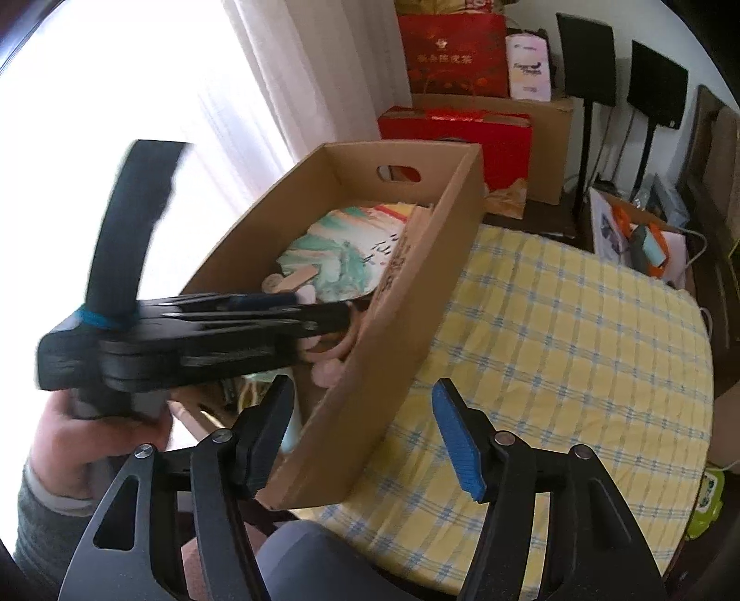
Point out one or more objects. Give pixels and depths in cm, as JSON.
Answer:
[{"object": "brown carton", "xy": [550, 138], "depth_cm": 43.5}]

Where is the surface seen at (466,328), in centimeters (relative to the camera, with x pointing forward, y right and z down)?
(27.4, 10.5, 2.2)

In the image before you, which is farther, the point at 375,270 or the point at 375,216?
the point at 375,216

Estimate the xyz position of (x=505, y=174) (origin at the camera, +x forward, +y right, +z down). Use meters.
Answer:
(0.498, 0.301, -0.279)

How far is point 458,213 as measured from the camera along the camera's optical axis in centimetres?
24.1

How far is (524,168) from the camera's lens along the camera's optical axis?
0.46 m

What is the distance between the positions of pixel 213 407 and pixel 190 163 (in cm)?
32.9

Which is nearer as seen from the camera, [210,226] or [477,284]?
[477,284]

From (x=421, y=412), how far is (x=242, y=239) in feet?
0.91

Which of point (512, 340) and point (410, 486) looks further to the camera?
point (512, 340)

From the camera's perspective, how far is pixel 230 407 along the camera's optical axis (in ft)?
0.94

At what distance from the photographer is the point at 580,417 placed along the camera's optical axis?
19.0 cm

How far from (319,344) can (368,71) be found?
1.745 feet

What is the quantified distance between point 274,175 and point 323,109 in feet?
0.43

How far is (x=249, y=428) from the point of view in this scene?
7.9cm

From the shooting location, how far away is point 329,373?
10.98 inches

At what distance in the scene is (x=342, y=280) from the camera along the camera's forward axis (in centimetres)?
31.1

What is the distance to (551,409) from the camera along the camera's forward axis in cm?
20.5
